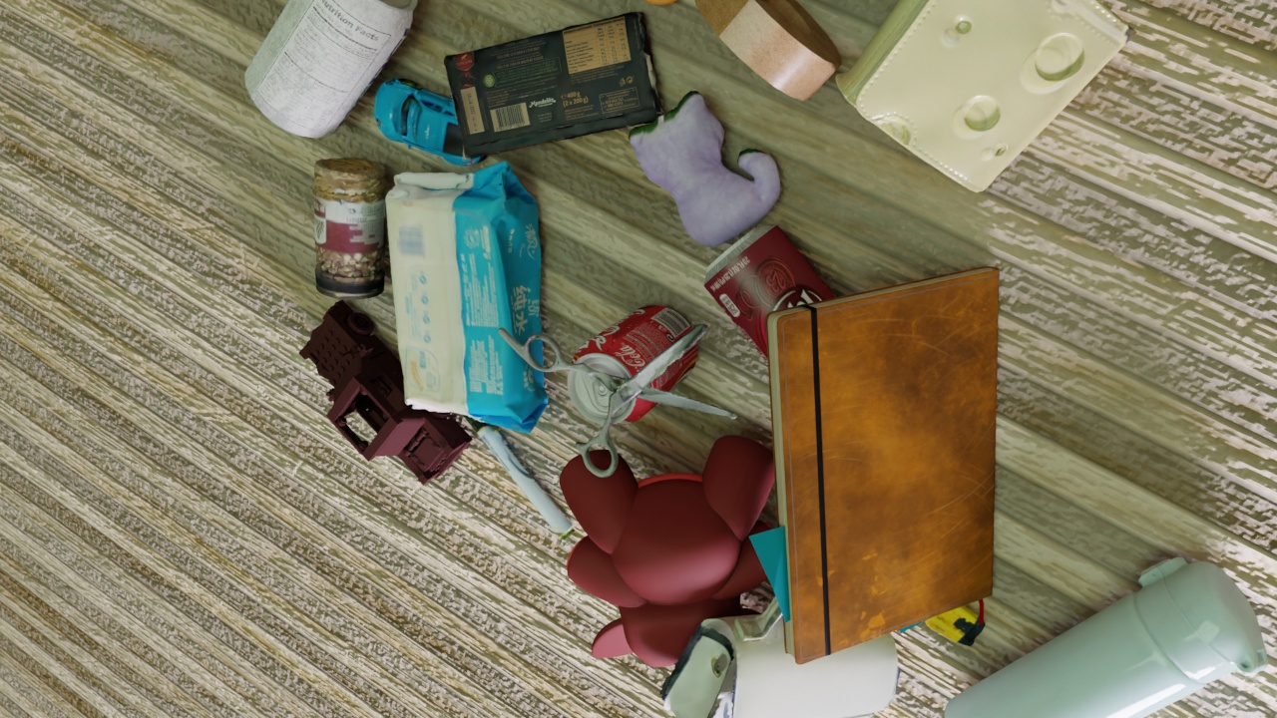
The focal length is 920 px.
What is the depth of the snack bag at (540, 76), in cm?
64.4
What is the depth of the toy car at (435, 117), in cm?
70.1
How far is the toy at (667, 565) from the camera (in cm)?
68.0
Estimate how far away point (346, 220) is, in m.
0.722
